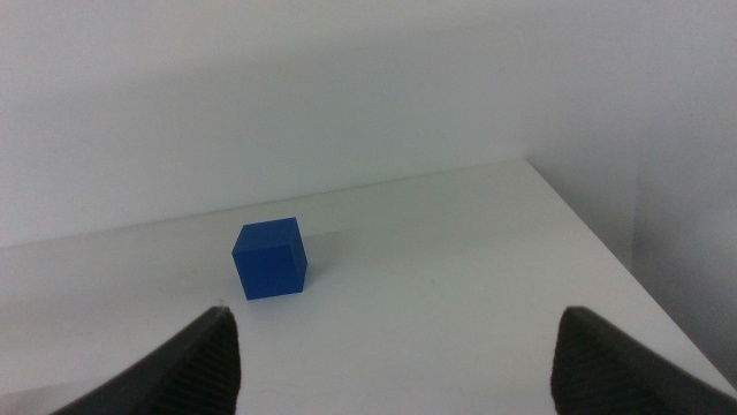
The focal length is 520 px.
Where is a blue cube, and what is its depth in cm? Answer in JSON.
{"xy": [270, 257], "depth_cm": 44.6}
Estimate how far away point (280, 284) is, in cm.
46.2
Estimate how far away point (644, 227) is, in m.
0.681
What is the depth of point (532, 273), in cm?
44.8
